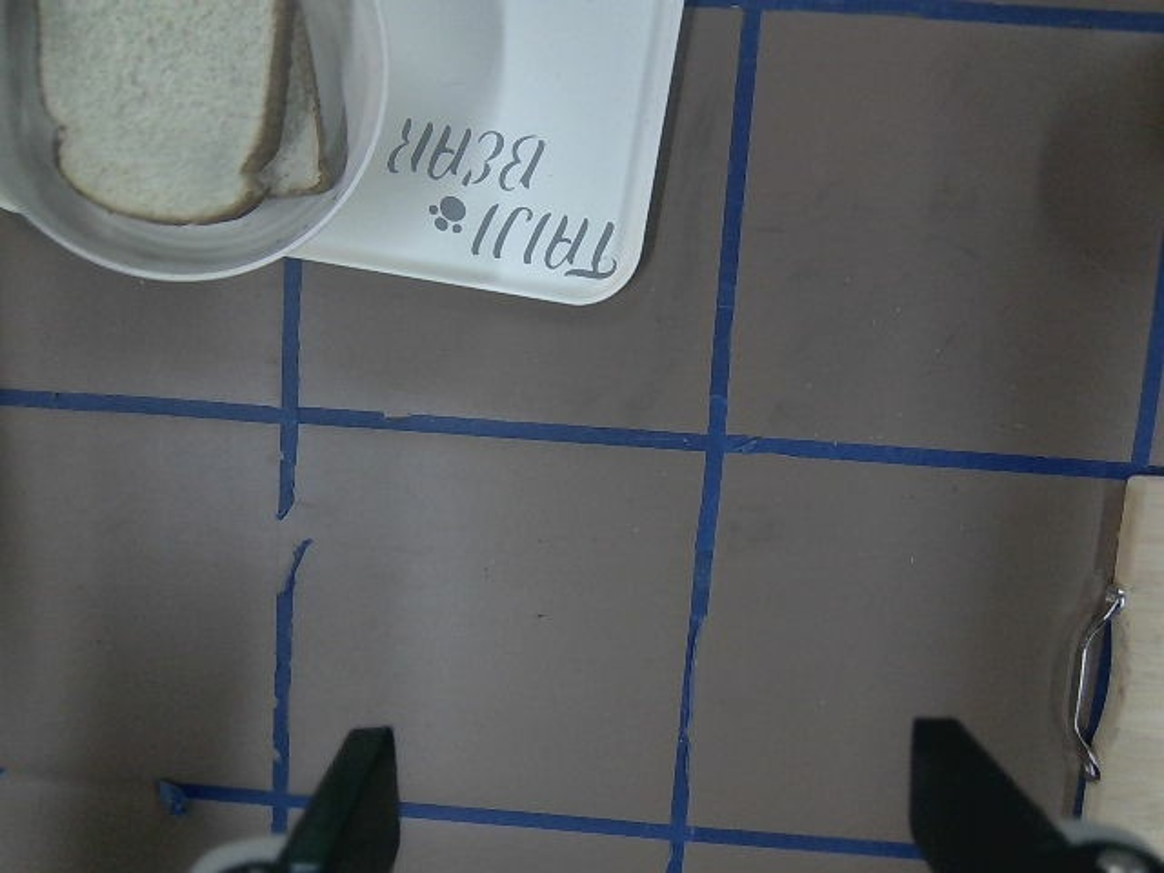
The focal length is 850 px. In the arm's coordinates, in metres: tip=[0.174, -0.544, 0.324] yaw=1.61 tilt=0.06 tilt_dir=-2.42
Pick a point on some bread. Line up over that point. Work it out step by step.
Bread: pixel (164, 90)
Going straight down, the gripper lands at: (629, 499)
Gap right in the picture ≈ -0.218 m
Gap up in the picture ≈ 0.212 m
Picture right, in the arm's axes = (cos(yaw), sin(yaw)) = (cos(1.61), sin(1.61)) = (-0.039, 0.999)
Picture up, in the arm's axes = (-sin(yaw), cos(yaw)) = (-0.999, -0.039)
Move = gap right × picture right + gap up × picture up = -0.218 × (-0.039, 0.999) + 0.212 × (-0.999, -0.039) = (-0.203, -0.226) m
Target = tip + move = (0.174, -0.544) + (-0.203, -0.226) = (-0.029, -0.770) m
Length of the move = √((-0.203)² + (-0.226)²) = 0.304 m
Lined up before moving (within 0.02 m)? 0.304 ≥ 0.02, so no
